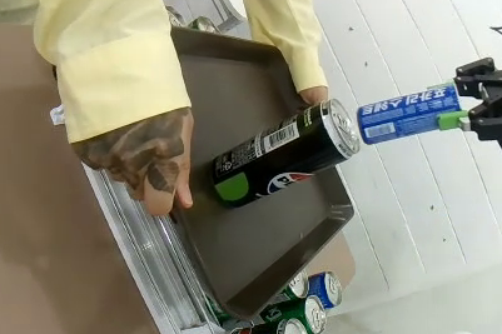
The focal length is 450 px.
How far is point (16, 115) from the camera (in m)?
0.43
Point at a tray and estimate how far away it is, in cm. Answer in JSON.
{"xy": [248, 249], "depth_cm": 46.2}
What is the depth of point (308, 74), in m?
0.65
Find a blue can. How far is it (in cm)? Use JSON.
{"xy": [412, 114], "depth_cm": 52.3}
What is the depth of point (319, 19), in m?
1.85
